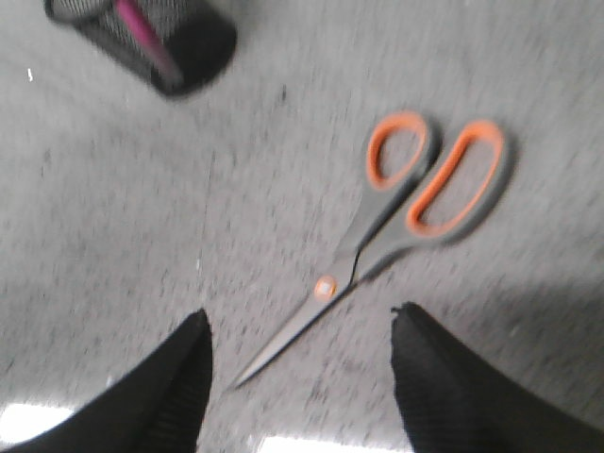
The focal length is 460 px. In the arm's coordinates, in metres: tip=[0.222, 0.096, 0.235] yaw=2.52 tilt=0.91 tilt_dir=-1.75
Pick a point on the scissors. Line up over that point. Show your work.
Scissors: at (387, 226)
Spot straight below the gripper: (432, 379)
Error right in the picture ≈ -0.008 m
Error up in the picture ≈ 0.071 m
Picture right, in the arm's axes = (cos(yaw), sin(yaw)) = (cos(2.52), sin(2.52)) = (-0.813, 0.582)
Picture up, in the arm's axes = (-sin(yaw), cos(yaw)) = (-0.582, -0.813)
Move = error right × picture right + error up × picture up = -0.008 × (-0.813, 0.582) + 0.071 × (-0.582, -0.813) = (-0.035, -0.062) m
New position = tip + move = (0.222, 0.096) + (-0.035, -0.062) = (0.187, 0.034) m
Distance to move = √((-0.035)² + (-0.062)²) = 0.071 m
Lined up already (within 0.02 m)? 0.071 ≥ 0.02, so no
